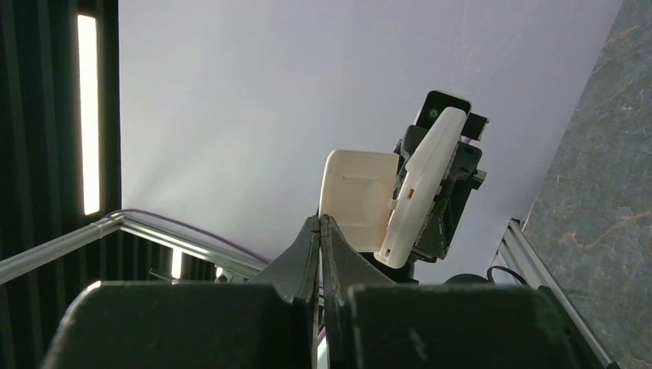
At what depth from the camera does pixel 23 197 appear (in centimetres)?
172.1

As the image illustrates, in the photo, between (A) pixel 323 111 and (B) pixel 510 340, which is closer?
(B) pixel 510 340

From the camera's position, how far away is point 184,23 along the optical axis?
0.697m

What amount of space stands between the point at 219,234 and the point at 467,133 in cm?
68.6

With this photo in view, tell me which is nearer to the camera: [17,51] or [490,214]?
[490,214]

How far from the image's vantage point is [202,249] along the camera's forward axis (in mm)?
842

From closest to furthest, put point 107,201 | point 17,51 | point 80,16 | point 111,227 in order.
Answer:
point 111,227
point 17,51
point 80,16
point 107,201

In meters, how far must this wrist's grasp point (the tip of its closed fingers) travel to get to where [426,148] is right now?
0.060

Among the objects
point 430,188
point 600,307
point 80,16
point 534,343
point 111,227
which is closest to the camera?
point 534,343

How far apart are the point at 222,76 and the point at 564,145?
650mm

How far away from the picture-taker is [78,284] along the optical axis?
7.333 feet

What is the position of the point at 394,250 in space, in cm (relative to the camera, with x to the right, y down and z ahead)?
(3.2, 3.0, 15.1)

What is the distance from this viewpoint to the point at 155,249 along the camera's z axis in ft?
9.456

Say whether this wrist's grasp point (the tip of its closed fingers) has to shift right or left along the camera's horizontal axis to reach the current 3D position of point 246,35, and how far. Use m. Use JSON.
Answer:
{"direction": "left", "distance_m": 0.157}

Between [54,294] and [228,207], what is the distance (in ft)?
6.694

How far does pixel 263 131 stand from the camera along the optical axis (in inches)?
28.56

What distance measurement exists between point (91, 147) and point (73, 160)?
12.4cm

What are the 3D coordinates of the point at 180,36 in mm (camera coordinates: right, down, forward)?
(-309, -319, 708)

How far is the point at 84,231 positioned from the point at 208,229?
0.287 meters

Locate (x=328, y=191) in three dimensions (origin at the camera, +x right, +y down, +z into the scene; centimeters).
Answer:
(0.2, 0.3, 14.7)

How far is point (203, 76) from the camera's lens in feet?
2.372

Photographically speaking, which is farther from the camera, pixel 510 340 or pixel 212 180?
pixel 212 180

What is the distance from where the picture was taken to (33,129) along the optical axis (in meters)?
1.705

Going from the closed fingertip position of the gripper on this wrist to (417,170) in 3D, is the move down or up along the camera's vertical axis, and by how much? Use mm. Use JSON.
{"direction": "up", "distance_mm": 23}

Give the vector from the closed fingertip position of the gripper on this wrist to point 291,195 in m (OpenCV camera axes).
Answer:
(-0.074, 0.007, 0.606)

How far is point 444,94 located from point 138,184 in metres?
0.820

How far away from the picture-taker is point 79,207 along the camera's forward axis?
2076mm
